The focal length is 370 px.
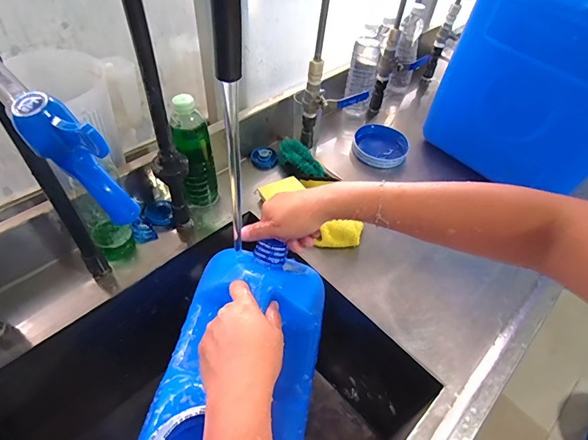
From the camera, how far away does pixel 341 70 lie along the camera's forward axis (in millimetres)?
849

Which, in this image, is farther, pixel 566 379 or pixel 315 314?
pixel 566 379

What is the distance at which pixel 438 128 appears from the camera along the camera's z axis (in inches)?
30.63

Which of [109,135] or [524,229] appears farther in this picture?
[109,135]

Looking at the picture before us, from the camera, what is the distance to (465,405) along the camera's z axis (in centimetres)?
49.0

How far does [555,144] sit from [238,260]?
0.614 meters

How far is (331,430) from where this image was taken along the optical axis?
772 millimetres

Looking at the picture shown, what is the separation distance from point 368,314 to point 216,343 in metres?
0.299

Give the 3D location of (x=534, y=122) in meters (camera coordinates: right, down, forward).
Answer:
(0.430, -0.175, 0.653)

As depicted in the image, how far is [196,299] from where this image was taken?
0.456 m

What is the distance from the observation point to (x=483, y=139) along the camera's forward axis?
72.5 cm

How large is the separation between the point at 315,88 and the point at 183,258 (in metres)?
0.393

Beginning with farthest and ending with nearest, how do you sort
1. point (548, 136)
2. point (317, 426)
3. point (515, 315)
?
point (317, 426) → point (548, 136) → point (515, 315)

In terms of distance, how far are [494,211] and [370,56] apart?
1.913 feet

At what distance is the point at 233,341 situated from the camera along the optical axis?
0.333 m

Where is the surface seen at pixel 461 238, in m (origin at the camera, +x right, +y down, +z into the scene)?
(0.163, 0.018, 0.355)

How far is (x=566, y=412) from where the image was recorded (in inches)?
56.04

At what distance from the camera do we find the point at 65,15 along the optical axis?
52.2 centimetres

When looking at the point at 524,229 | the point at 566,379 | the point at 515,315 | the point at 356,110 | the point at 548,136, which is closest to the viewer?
the point at 524,229

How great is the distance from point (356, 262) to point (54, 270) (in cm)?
50.0

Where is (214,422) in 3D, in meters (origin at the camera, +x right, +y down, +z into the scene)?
(-0.064, 0.163, 0.293)

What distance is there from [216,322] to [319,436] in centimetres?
56.1

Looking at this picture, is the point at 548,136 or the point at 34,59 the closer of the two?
the point at 34,59
